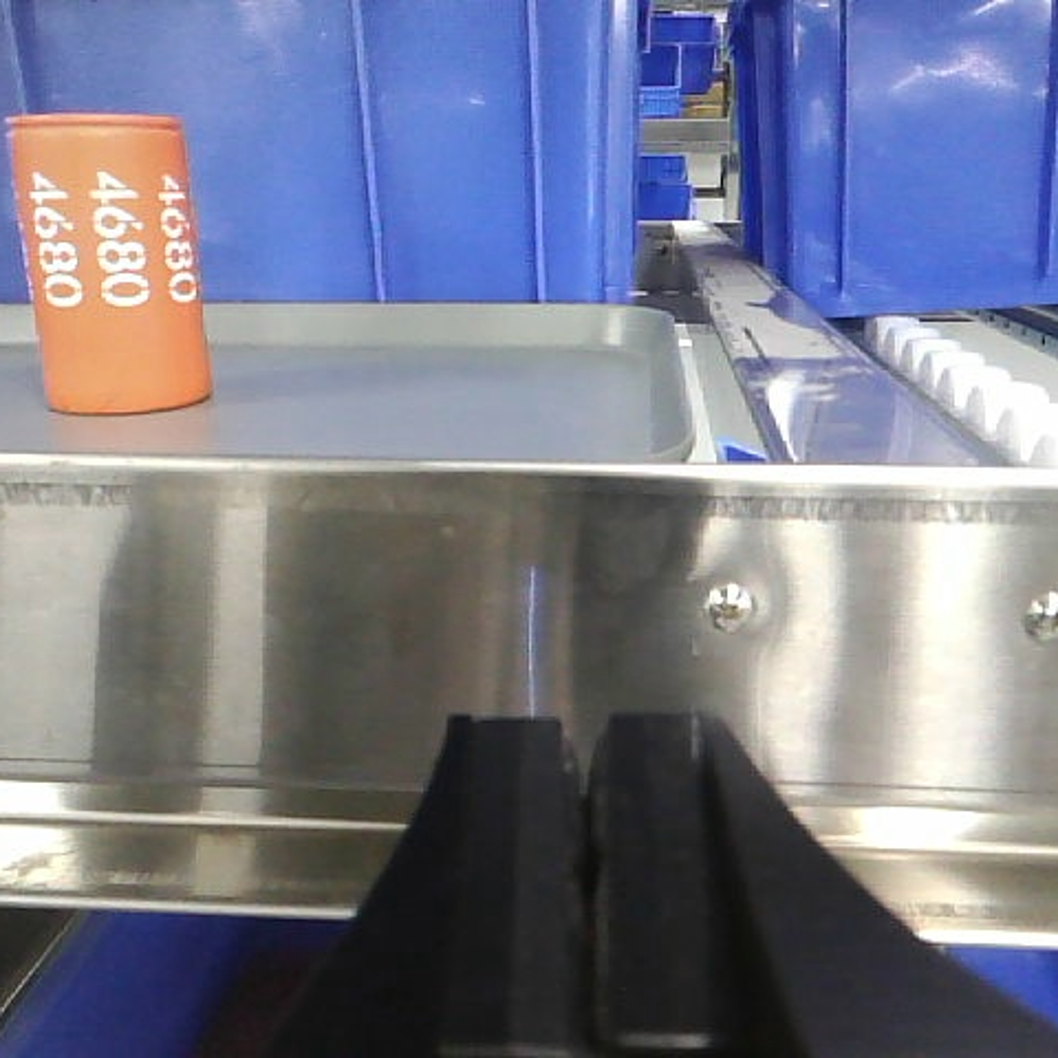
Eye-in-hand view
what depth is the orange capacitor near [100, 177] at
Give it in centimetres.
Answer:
30.2 centimetres
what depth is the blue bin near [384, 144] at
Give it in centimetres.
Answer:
43.2 centimetres
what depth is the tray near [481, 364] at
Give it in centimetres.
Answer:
39.3 centimetres
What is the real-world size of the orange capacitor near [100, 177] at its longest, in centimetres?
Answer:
8.1 centimetres
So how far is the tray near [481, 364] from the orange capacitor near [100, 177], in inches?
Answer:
5.5 inches
